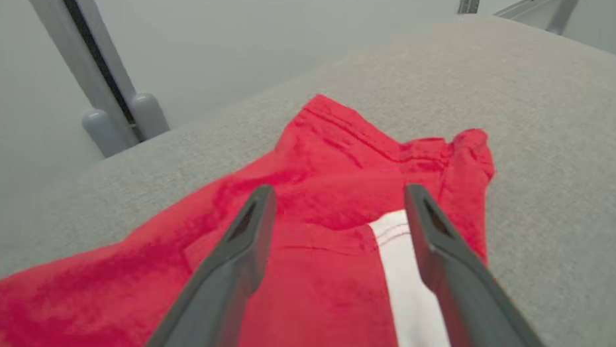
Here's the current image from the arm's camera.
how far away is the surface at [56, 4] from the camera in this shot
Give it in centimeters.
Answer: Approximately 44.5 cm.
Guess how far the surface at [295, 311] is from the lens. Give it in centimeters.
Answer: Approximately 14.0 cm.
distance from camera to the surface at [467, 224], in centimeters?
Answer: Approximately 17.1 cm.
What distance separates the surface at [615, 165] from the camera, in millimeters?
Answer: Approximately 202 mm.
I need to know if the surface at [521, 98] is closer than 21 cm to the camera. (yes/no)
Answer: No.
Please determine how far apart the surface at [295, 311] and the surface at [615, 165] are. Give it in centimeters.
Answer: Approximately 24.1 cm.
